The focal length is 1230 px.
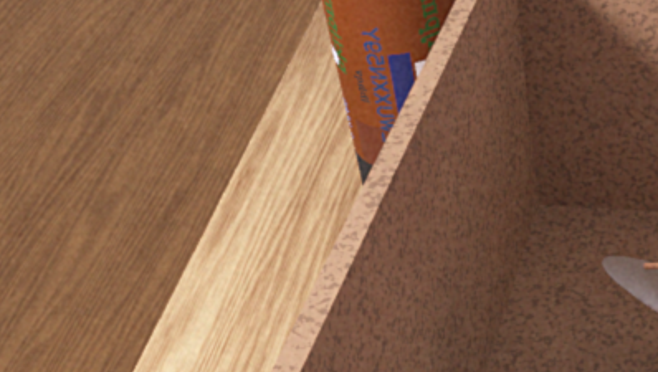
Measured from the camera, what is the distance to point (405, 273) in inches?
18.34

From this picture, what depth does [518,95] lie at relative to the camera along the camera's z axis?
625 millimetres

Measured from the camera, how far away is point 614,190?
663mm

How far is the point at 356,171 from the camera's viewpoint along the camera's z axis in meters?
0.751

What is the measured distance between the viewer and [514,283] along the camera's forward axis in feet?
2.090

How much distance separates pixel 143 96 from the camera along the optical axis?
7.155 feet
